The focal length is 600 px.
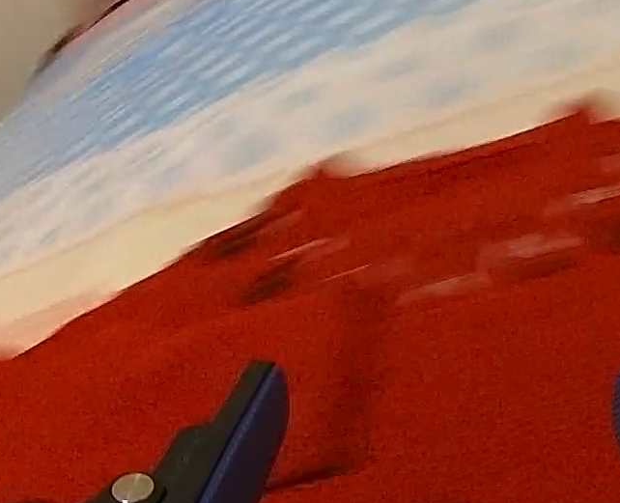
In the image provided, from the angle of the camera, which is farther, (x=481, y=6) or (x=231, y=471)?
(x=481, y=6)

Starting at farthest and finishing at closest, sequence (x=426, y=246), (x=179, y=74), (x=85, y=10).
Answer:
1. (x=85, y=10)
2. (x=179, y=74)
3. (x=426, y=246)

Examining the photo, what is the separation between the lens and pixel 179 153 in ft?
1.418

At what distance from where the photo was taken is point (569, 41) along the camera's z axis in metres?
0.299

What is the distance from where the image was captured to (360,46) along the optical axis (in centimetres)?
41.8

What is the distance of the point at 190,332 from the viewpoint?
0.270m

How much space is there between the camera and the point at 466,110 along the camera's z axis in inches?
11.74

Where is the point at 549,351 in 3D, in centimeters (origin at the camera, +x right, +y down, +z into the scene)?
(7.5, 3.3, 17.7)

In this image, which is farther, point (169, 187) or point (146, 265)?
point (169, 187)

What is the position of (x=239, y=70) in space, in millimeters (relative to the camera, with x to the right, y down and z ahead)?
(-67, -156, 506)

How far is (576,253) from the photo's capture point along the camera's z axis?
0.652 feet

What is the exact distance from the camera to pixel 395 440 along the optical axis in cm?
18.3

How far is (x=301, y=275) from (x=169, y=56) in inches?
19.74

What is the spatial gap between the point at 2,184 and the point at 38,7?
138.4 centimetres

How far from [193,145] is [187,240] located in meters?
0.116

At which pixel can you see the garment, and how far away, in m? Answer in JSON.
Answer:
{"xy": [491, 321], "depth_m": 0.197}

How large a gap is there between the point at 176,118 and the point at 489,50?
277mm

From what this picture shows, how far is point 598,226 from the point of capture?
20.2 centimetres
